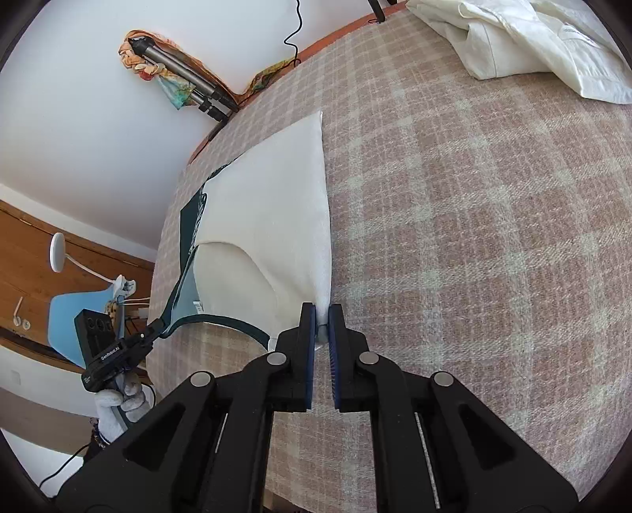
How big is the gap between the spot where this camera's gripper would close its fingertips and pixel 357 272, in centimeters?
3.7

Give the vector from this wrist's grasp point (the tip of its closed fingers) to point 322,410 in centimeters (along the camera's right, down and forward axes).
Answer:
(0.3, 6.6, 0.3)

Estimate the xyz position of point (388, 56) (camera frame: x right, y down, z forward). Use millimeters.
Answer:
(71, -190, 176)

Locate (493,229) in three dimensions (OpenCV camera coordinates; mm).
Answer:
(89, -10, 99)

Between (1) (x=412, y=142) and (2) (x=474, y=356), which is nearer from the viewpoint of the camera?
(2) (x=474, y=356)

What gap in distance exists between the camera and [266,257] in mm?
180

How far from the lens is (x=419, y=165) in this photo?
136 mm

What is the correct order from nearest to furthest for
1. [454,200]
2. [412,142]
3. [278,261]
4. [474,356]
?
[474,356] < [454,200] < [412,142] < [278,261]

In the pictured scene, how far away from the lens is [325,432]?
0.12m

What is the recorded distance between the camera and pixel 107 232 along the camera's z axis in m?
1.25

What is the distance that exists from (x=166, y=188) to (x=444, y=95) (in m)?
0.98

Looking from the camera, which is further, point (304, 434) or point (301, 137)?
point (301, 137)

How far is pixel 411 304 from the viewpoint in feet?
0.39

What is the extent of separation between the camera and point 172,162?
680 millimetres

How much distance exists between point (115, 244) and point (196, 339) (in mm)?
1686

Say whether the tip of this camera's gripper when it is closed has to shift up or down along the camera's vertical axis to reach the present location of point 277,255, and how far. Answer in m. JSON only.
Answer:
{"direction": "up", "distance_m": 0.033}

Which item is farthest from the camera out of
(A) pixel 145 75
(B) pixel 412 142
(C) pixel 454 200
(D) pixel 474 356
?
(A) pixel 145 75

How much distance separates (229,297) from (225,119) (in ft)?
1.47

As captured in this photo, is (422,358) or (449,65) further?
(449,65)

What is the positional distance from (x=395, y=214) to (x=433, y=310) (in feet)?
0.20

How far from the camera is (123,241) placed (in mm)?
1373

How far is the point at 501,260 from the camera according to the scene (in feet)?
0.31

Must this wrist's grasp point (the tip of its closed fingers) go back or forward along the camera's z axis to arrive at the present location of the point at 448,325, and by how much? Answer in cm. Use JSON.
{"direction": "back", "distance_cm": 2.6}

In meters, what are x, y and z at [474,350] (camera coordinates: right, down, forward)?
(0.075, 0.048, 0.091)

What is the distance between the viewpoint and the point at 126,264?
136.0 cm

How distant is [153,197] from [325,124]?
0.99 meters

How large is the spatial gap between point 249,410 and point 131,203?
4.086ft
